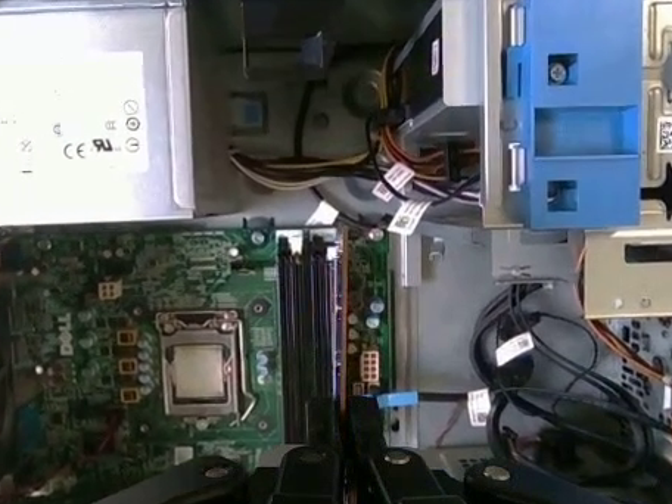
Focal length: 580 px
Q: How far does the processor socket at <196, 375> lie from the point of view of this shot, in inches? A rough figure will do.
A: Roughly 14 in.
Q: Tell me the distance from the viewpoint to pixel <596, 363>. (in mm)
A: Roughly 387 mm.
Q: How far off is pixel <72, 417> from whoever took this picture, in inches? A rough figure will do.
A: Roughly 14 in.
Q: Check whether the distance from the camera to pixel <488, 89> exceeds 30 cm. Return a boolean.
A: False
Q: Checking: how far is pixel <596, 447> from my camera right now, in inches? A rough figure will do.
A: Roughly 14 in.
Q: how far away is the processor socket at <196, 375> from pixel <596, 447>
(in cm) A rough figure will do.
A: Roughly 25 cm.
